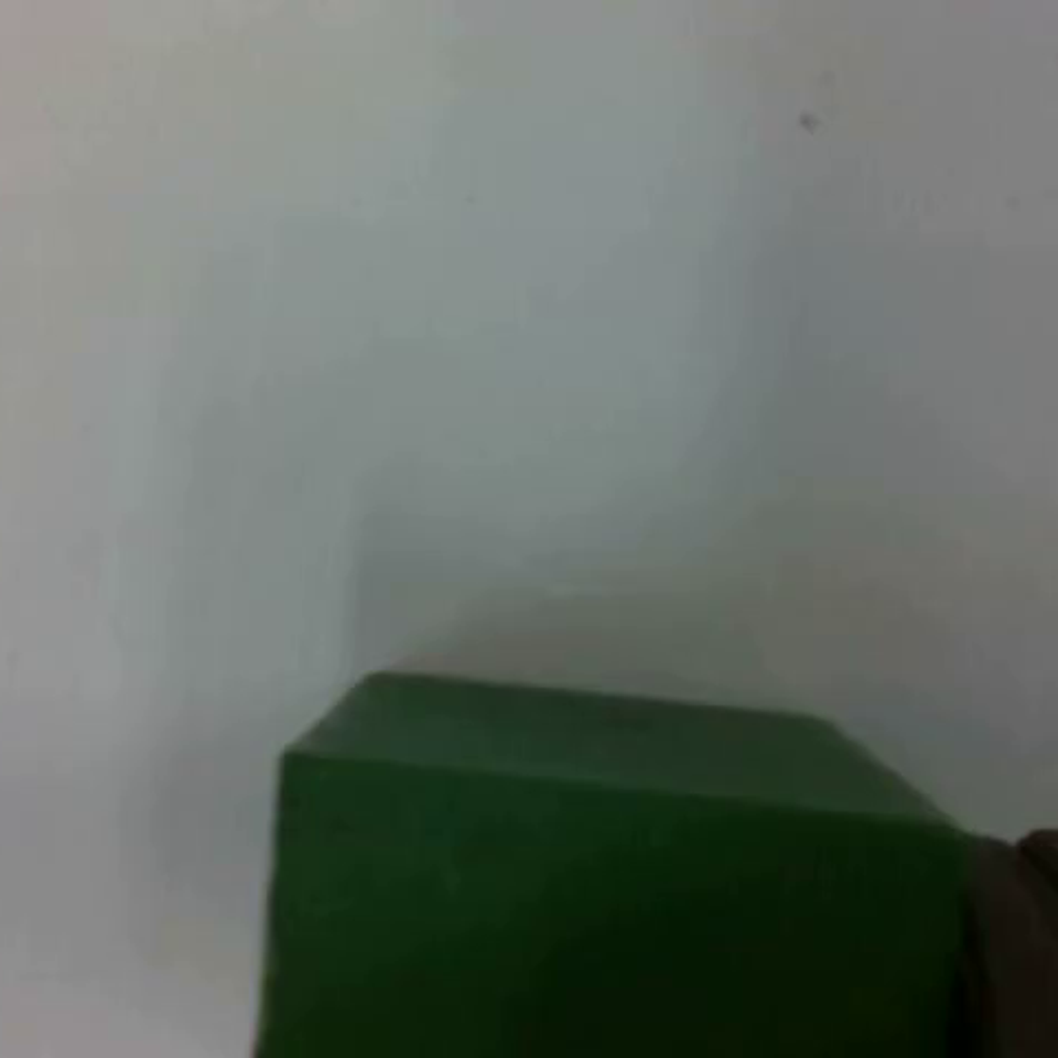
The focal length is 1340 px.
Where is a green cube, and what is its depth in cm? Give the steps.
Location: (607, 884)
Edges: (274, 866), (964, 866)
Apparent span = 964 - 274 = 690 px
Physical span ≈ 5.1 cm
Distance = focal length · physical span / apparent span = 1340 · 5.1 / 690 = 9.9 cm
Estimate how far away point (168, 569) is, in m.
0.152
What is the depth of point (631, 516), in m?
0.149
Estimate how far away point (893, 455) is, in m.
0.147
